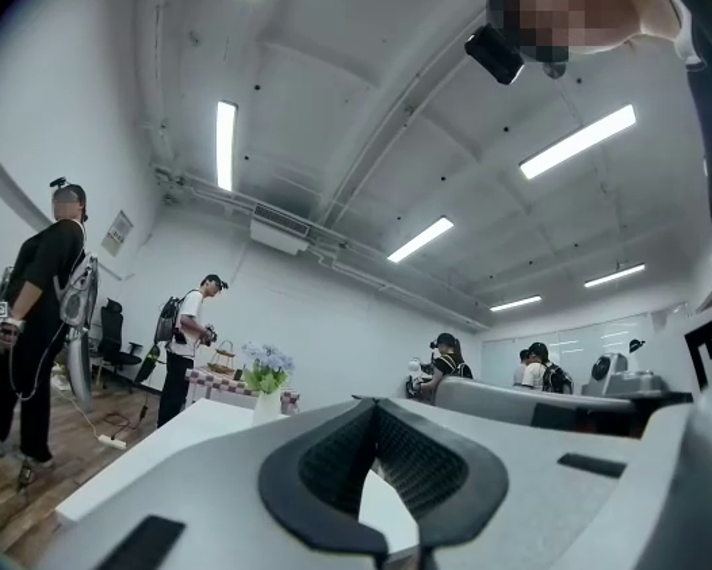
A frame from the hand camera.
pixel of the flowers: x=268, y=364
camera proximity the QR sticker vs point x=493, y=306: Not in this picture
point x=215, y=306 depth (from camera): 300 cm
